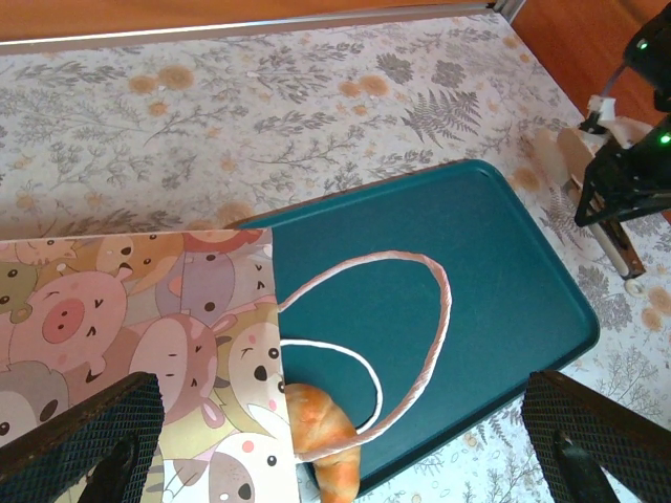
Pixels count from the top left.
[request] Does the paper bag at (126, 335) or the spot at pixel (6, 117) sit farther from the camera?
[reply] The spot at pixel (6, 117).
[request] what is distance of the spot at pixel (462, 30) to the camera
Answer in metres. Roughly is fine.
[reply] 0.69 m.
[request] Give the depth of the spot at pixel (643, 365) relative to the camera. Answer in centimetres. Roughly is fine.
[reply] 48 cm.
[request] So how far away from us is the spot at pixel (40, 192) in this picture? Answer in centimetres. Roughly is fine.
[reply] 39 cm.
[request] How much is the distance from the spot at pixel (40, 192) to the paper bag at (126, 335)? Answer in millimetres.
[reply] 273 mm.
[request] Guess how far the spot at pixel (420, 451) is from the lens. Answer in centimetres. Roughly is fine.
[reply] 37 cm.
